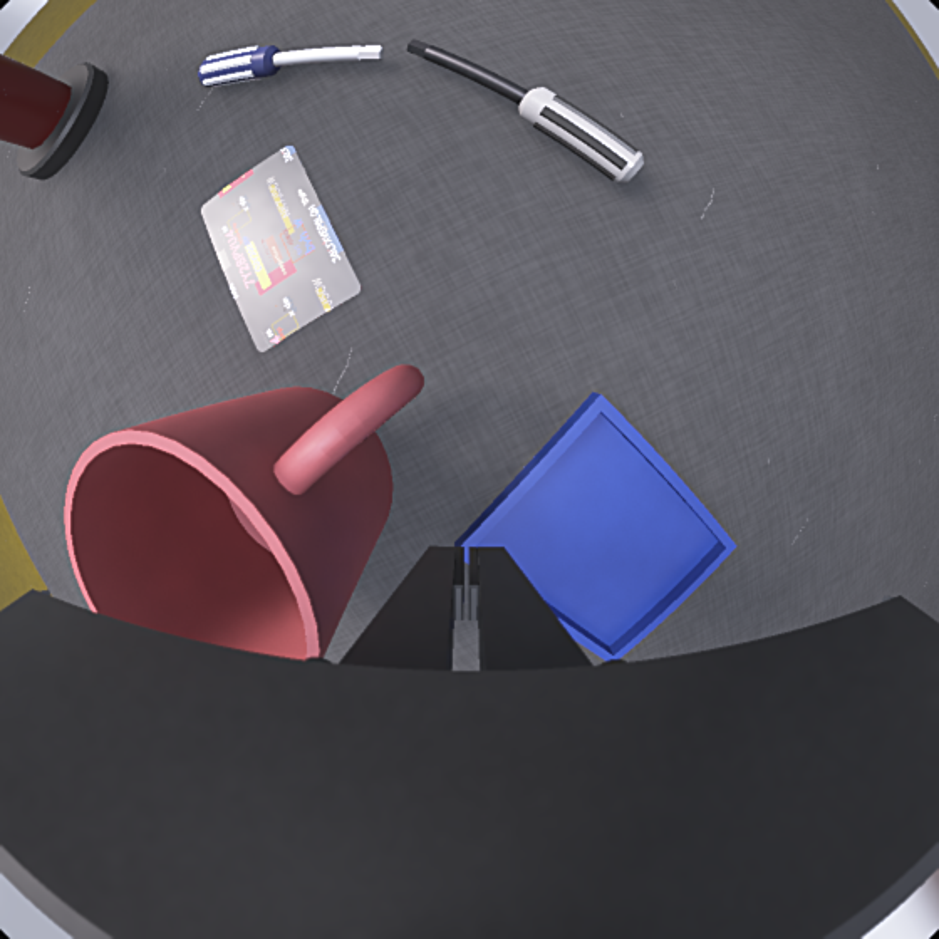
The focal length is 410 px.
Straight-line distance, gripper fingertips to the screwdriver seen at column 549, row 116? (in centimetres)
around 16.6 cm
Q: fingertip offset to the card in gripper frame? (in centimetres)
8.1 cm left; 10.4 cm up; 7.2 cm forward
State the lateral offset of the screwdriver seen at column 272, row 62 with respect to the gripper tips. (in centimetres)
9.2 cm left
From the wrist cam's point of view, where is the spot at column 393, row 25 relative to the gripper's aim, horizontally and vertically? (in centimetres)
3.6 cm left; 23.0 cm up
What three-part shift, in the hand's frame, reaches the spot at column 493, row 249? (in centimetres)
1.1 cm right; 9.7 cm up; 7.2 cm forward
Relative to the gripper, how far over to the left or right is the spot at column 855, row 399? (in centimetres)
22.8 cm right
